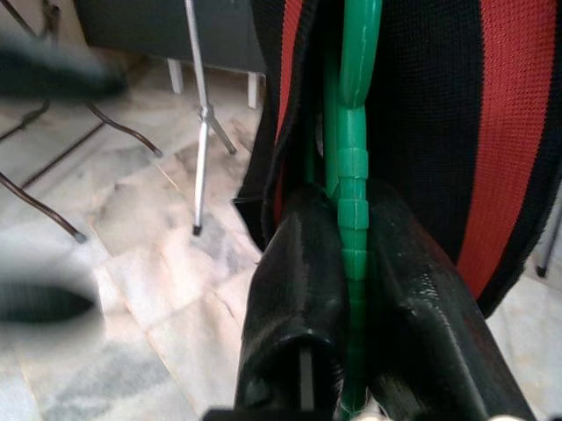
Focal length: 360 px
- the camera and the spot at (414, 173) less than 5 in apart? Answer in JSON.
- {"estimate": true}
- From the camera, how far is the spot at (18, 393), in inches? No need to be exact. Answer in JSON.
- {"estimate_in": 30}
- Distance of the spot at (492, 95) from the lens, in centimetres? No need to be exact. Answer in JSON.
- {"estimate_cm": 8}
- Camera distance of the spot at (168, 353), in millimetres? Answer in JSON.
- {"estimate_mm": 834}
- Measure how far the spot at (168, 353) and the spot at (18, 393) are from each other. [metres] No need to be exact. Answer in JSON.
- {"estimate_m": 0.31}
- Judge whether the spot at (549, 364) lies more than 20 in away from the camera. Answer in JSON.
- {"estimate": true}
